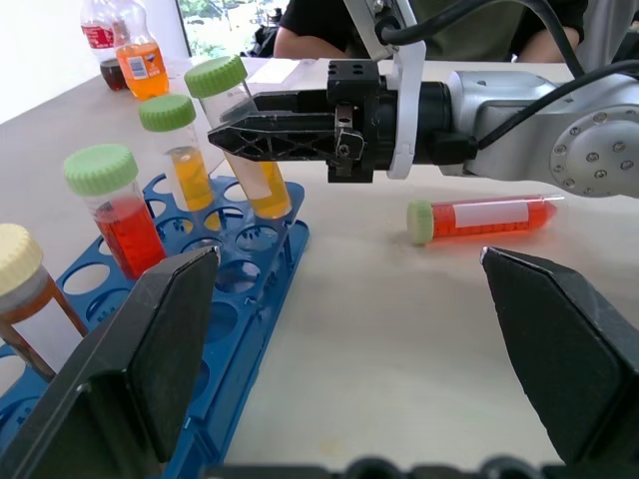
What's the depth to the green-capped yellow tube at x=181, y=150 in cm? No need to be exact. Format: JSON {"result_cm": 27}
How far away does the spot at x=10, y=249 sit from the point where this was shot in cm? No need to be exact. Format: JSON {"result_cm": 15}
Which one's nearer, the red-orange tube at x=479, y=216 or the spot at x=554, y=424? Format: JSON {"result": "spot at x=554, y=424"}
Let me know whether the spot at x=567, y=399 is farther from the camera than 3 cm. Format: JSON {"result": true}
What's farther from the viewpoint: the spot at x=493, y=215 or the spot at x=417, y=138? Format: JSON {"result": "spot at x=493, y=215"}
